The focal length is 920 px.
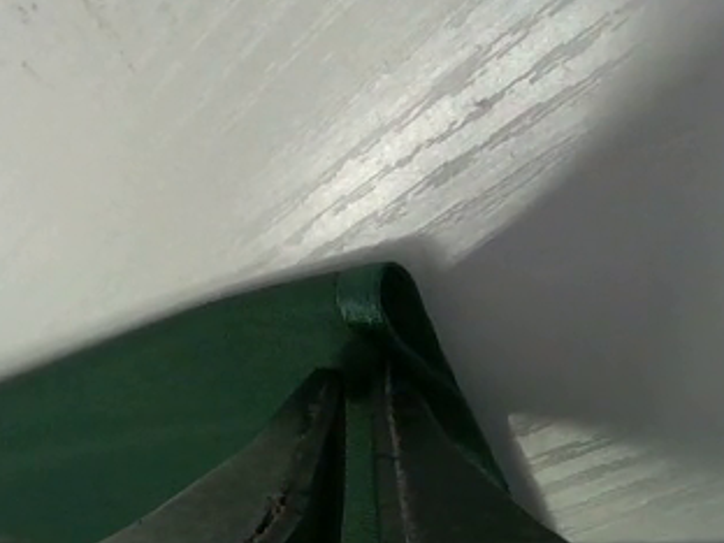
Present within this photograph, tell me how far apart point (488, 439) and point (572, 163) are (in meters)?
0.05

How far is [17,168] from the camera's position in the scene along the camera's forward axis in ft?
0.55

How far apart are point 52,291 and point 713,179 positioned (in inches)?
4.83

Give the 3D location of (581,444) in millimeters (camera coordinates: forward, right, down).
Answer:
(139, 33, 26)

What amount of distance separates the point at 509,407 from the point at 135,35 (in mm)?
82

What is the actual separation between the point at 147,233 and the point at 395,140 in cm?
5.2

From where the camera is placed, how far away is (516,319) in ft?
0.44

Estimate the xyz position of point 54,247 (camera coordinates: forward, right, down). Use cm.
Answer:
(17.2, -5.7, -0.5)

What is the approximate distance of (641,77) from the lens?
0.11 metres

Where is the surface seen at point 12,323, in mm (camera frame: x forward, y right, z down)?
(187, -70, 11)

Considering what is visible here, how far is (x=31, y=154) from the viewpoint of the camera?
165 millimetres

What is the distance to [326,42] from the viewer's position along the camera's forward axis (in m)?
0.13

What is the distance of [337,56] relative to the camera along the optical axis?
13.0 centimetres

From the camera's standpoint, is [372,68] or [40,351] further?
[40,351]

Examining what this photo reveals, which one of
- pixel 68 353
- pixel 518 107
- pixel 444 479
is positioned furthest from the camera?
pixel 68 353

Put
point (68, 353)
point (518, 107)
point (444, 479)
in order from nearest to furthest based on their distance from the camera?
point (444, 479) → point (518, 107) → point (68, 353)

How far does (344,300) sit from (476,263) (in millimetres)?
22

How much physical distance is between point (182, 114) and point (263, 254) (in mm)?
26

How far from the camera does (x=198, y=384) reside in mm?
169

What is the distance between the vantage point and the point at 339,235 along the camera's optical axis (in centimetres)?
14.3

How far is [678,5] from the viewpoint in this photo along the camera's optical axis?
10.8 cm

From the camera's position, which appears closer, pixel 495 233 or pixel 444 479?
pixel 444 479

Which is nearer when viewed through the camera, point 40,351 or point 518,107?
point 518,107
